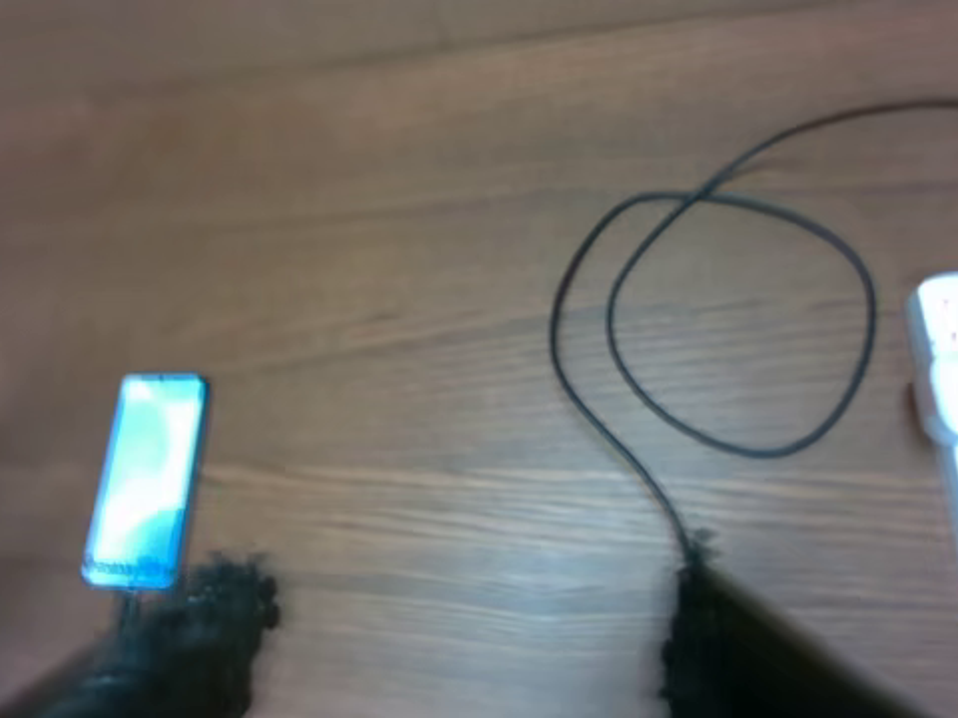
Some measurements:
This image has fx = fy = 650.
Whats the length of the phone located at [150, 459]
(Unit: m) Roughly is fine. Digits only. 0.16
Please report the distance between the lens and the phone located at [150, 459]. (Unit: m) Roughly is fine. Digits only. 0.49
